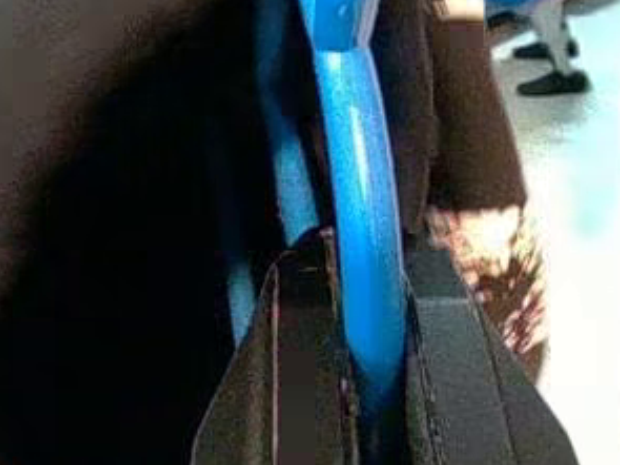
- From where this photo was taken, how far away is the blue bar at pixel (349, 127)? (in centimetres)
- About 8 centimetres.
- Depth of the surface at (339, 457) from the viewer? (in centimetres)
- About 7 centimetres.
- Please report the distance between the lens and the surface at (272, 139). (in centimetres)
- About 10 centimetres.
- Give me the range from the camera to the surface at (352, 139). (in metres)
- About 0.08 metres.
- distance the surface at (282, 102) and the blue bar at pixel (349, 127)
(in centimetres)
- About 2 centimetres.
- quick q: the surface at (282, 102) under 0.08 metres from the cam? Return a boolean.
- False
